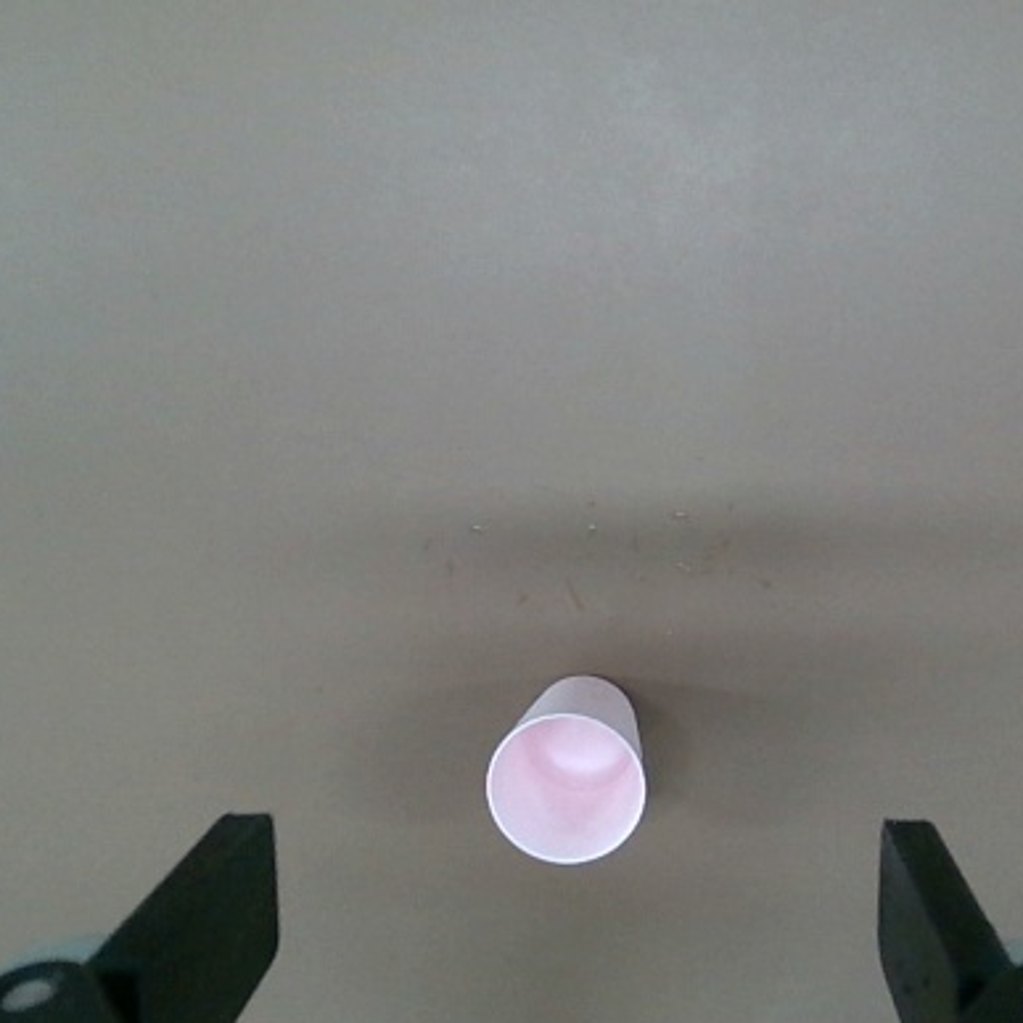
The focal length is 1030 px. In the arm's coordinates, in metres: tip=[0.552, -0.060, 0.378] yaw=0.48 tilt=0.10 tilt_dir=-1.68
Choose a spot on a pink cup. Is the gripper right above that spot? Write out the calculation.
Pink cup: at (567, 775)
Where the gripper would land: (668, 449)
Offset right in the picture ≈ -0.057 m
Offset up in the picture ≈ -0.176 m
Picture right, in the arm's axes = (cos(yaw), sin(yaw)) = (cos(0.48), sin(0.48)) = (0.887, 0.462)
Picture up, in the arm's axes = (-sin(yaw), cos(yaw)) = (-0.462, 0.887)
Move = offset right * picture right + offset up * picture up = -0.057 * (0.887, 0.462) + (-0.176) * (-0.462, 0.887) = (0.031, -0.182) m
Goal = tip + move = (0.552, -0.060) + (0.031, -0.182) = (0.583, -0.242) m
Distance to move = sqrt(0.031^2 + (-0.182)^2) = 0.185 m
Lined up (within 0.02 m)? 0.185 >= 0.02, so no
